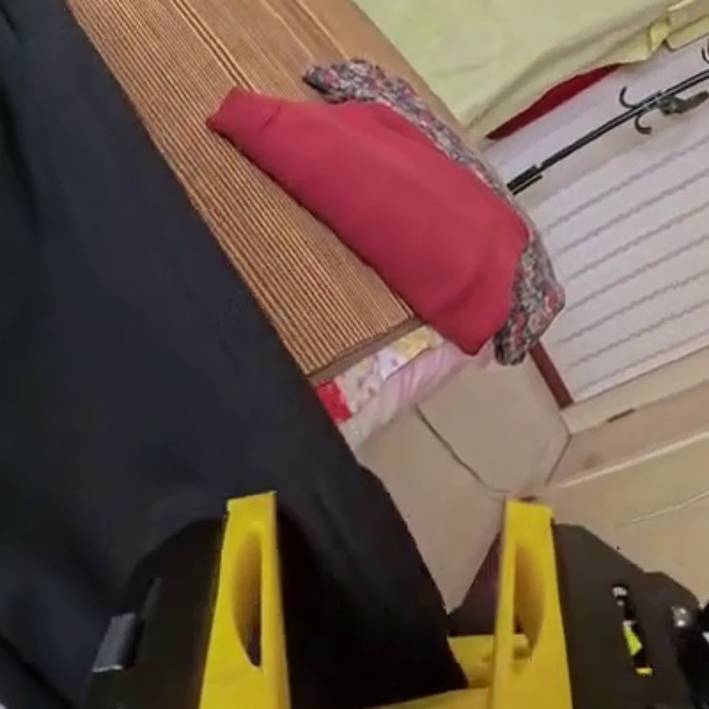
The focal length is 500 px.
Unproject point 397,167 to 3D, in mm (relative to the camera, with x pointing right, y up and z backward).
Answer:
(46, 218, -577)

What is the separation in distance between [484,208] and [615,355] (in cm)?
217.3

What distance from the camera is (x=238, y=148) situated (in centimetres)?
50.9

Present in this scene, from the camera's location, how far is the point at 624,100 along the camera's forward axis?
6.201 ft

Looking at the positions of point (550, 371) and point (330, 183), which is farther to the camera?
point (550, 371)

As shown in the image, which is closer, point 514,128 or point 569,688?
point 569,688

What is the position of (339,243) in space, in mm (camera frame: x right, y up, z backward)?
(-17, 121, -554)

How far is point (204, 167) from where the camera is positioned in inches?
18.42

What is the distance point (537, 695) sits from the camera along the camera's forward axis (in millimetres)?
61

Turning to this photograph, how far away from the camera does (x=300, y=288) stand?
0.47 meters

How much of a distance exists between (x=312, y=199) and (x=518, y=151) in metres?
2.04

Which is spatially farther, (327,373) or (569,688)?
(327,373)

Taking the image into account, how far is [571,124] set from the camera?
6.745 feet

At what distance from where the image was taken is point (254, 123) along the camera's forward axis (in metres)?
0.49

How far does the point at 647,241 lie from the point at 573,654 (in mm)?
2538

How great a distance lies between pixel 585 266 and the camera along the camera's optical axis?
235.6 centimetres

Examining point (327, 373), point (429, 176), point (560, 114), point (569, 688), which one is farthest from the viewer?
point (560, 114)

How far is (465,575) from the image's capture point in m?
1.47

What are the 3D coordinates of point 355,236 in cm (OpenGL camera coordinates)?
(0.0, 12.7, -54.4)

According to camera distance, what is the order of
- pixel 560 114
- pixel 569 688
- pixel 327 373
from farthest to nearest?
pixel 560 114, pixel 327 373, pixel 569 688

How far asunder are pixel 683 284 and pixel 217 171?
7.739 ft

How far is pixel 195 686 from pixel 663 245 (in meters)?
2.58

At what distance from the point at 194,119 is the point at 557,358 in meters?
2.51
